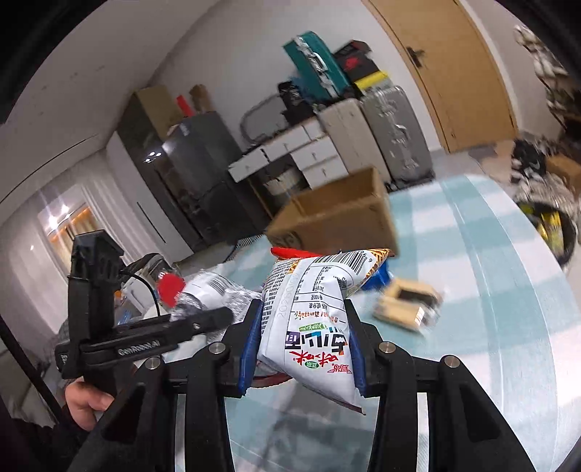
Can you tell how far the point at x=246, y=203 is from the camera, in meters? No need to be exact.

I'd say 2.49 m.

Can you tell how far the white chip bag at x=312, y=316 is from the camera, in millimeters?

Roughly 101 mm.

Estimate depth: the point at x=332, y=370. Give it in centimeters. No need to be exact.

It's about 8 cm away.

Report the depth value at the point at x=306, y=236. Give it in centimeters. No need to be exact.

Approximately 39 cm.

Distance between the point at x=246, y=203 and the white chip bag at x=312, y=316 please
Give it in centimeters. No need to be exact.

I'd say 255 cm.

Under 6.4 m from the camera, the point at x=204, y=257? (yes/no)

yes

